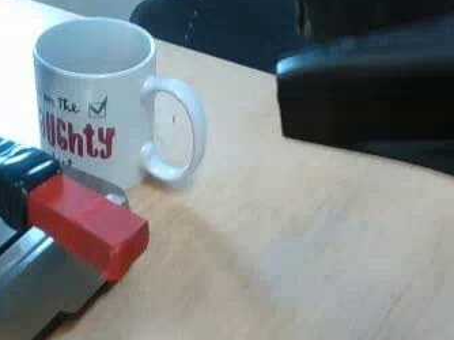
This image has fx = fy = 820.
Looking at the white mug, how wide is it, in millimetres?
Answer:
106
